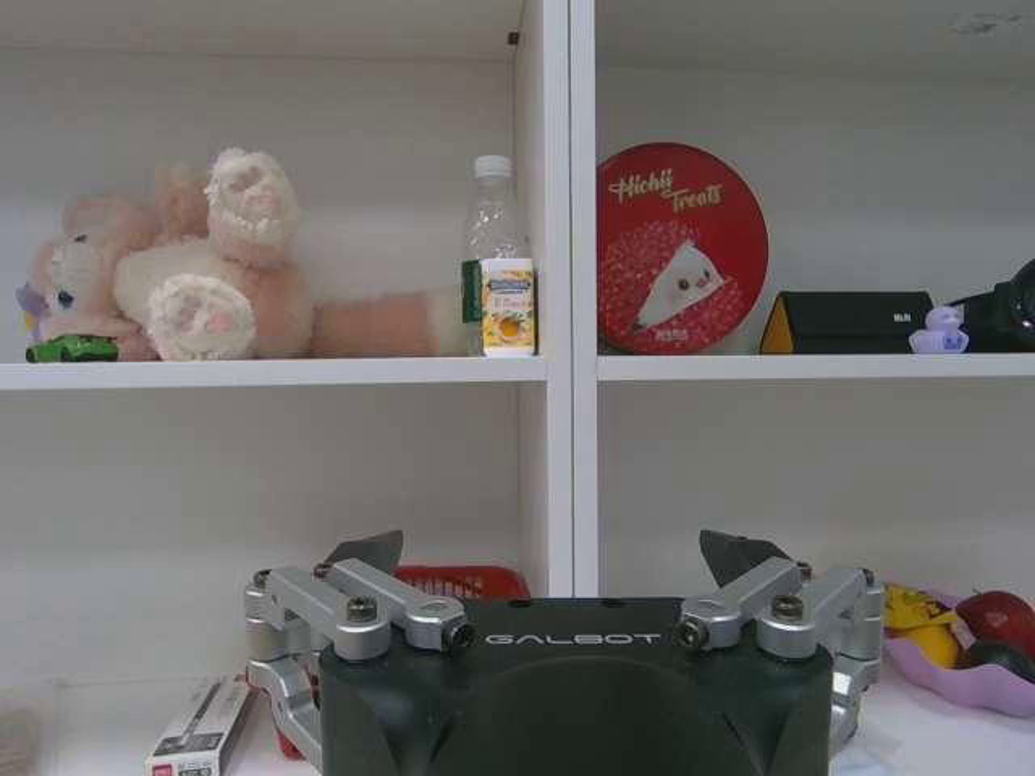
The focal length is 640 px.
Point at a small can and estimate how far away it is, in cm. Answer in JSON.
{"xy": [508, 278], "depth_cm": 50.8}
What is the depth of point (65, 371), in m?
0.437
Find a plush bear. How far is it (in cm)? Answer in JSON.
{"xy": [223, 295], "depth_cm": 47.6}
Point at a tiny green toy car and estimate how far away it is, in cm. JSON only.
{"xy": [73, 346], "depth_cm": 49.6}
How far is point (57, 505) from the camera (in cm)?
66.7
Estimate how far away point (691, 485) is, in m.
0.741
